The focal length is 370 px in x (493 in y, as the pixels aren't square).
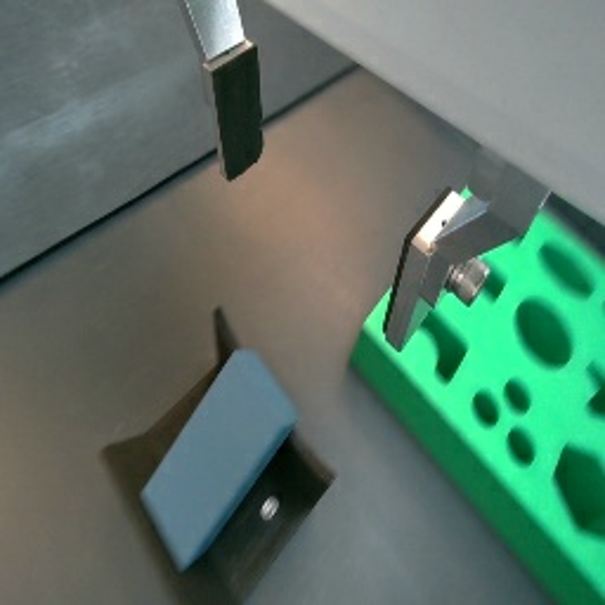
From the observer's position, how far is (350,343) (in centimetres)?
35.5

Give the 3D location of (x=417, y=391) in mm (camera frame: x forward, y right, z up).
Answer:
(295, 97, -53)

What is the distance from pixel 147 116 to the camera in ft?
1.249

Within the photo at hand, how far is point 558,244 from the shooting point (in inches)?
14.76

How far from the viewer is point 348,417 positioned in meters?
0.325

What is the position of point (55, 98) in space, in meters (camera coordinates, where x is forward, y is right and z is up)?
(0.337, -0.221, 0.141)

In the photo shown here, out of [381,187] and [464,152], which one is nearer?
[381,187]

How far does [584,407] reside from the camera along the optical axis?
0.993 feet

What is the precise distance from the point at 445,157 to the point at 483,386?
0.271 metres

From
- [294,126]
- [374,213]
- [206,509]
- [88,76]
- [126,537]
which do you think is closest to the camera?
[206,509]

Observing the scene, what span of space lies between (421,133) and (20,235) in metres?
0.467

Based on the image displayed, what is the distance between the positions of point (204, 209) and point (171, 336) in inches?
4.63

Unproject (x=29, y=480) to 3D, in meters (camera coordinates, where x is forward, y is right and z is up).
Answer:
(0.272, -0.198, -0.100)

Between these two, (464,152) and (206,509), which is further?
(464,152)

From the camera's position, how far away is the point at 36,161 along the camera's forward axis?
13.08 inches

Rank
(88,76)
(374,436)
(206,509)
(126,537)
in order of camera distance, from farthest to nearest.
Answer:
(88,76)
(374,436)
(126,537)
(206,509)

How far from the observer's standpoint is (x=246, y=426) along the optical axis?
0.228 meters

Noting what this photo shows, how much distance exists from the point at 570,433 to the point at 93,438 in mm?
380

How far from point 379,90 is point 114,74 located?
34.0 centimetres

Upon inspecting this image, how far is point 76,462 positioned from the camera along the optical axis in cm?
28.1

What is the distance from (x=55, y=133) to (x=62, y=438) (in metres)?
0.208

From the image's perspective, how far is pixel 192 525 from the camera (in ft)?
0.770

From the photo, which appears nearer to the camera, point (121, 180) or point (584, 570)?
point (584, 570)
